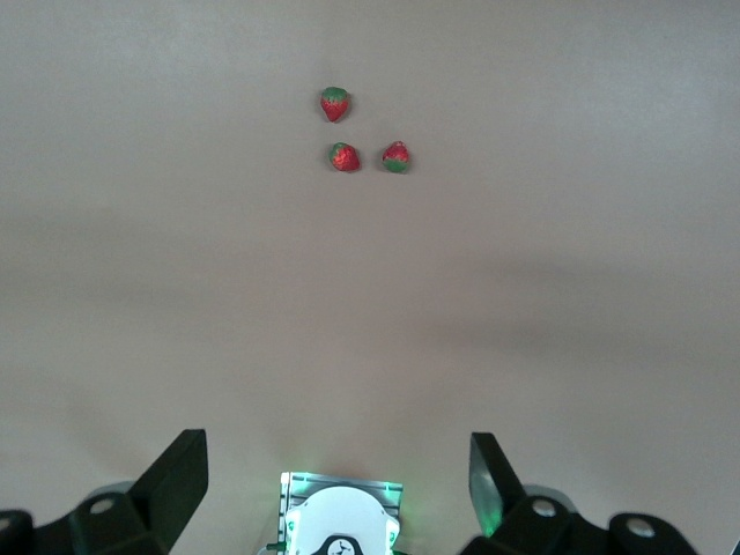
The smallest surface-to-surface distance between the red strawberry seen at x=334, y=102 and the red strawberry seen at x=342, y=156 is 25mm.
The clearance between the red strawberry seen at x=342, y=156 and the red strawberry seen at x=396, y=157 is 29mm.
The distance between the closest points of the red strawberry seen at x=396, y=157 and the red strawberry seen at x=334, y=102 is 67mm.
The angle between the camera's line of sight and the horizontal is 72°.
